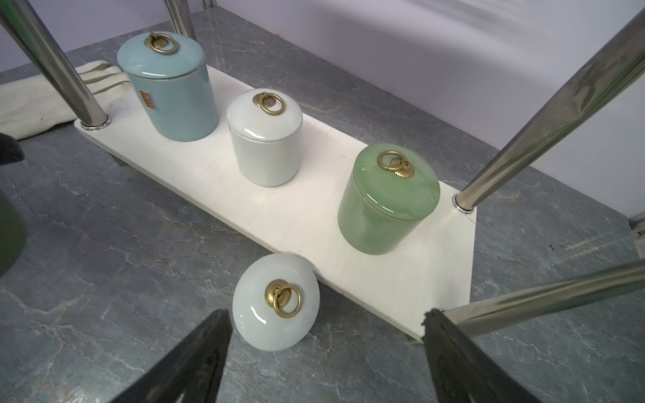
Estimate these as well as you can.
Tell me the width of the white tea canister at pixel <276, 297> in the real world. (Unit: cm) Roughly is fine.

Approximately 7 centimetres.

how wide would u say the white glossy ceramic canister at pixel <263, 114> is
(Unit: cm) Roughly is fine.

Approximately 7 centimetres.

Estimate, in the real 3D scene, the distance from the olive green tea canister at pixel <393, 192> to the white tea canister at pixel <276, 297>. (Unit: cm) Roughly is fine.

Approximately 13 centimetres.

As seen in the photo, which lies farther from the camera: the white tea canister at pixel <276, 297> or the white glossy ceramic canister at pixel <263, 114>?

The white glossy ceramic canister.

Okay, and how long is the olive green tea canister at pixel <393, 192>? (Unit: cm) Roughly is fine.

Approximately 11 centimetres.

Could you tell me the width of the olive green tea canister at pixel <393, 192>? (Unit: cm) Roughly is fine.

Approximately 7 centimetres.

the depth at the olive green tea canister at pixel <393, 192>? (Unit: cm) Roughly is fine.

Approximately 19 centimetres.

